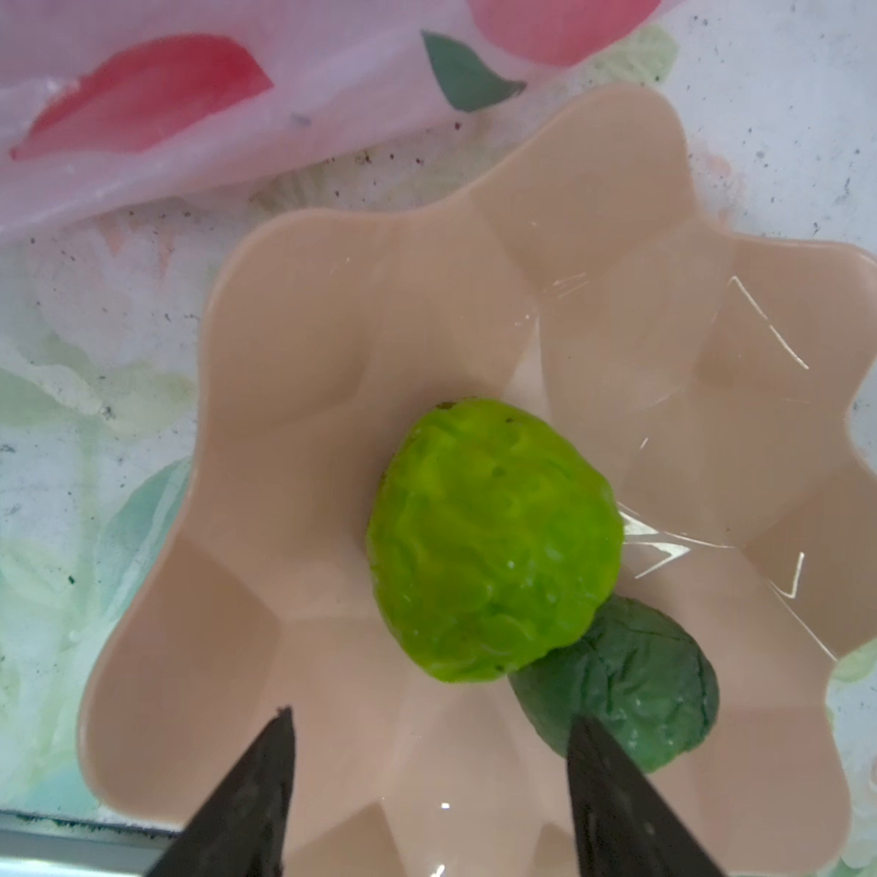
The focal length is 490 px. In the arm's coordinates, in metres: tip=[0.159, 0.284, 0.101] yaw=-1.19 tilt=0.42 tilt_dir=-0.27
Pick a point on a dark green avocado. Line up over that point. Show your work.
Dark green avocado: at (641, 684)
Going straight down, the gripper lands at: (382, 629)
Gap right in the picture ≈ 0.077 m
Gap up in the picture ≈ -0.019 m
Picture right, in the arm's axes = (cos(yaw), sin(yaw)) = (cos(-1.19), sin(-1.19)) = (0.372, -0.928)
Picture up, in the arm's axes = (-sin(yaw), cos(yaw)) = (0.928, 0.372)
Move = gap right × picture right + gap up × picture up = 0.077 × (0.372, -0.928) + (-0.019) × (0.928, 0.372) = (0.011, -0.079) m
Target = tip + move = (0.159, 0.284) + (0.011, -0.079) = (0.170, 0.205) m
Length of the move = √(0.011² + (-0.079)²) = 0.080 m
Lined up before the move (within 0.02 m)? 0.080 ≥ 0.02, so no
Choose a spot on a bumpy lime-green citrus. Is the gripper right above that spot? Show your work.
Bumpy lime-green citrus: at (492, 543)
Going straight down, the gripper lands at: (382, 629)
Gap right in the picture ≈ 0.025 m
Gap up in the picture ≈ 0.028 m
Picture right, in the arm's axes = (cos(yaw), sin(yaw)) = (cos(-1.19), sin(-1.19)) = (0.372, -0.928)
Picture up, in the arm's axes = (-sin(yaw), cos(yaw)) = (0.928, 0.372)
Move = gap right × picture right + gap up × picture up = 0.025 × (0.372, -0.928) + 0.028 × (0.928, 0.372) = (0.035, -0.013) m
Target = tip + move = (0.159, 0.284) + (0.035, -0.013) = (0.194, 0.271) m
Length of the move = √(0.035² + (-0.013)²) = 0.037 m
Lined up (within 0.02 m)? 0.037 ≥ 0.02, so no
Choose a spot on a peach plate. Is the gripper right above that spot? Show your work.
Peach plate: at (352, 319)
Going straight down, the gripper lands at: (382, 629)
Gap right in the picture ≈ -0.007 m
Gap up in the picture ≈ 0.080 m
Picture right, in the arm's axes = (cos(yaw), sin(yaw)) = (cos(-1.19), sin(-1.19)) = (0.372, -0.928)
Picture up, in the arm's axes = (-sin(yaw), cos(yaw)) = (0.928, 0.372)
Move = gap right × picture right + gap up × picture up = -0.007 × (0.372, -0.928) + 0.080 × (0.928, 0.372) = (0.072, 0.036) m
Target = tip + move = (0.159, 0.284) + (0.072, 0.036) = (0.231, 0.320) m
Length of the move = √(0.072² + 0.036²) = 0.080 m
Lined up (within 0.02 m)? 0.080 ≥ 0.02, so no
